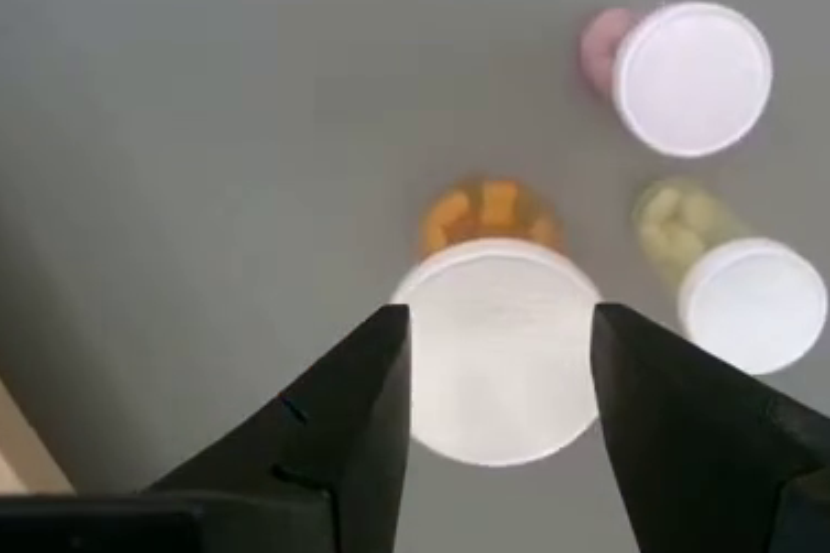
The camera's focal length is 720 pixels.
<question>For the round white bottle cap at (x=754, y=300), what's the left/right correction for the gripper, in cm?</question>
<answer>About 4.7cm to the right, I think.</answer>
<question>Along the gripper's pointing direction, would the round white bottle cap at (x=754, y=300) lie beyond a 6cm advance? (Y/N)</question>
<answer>N</answer>
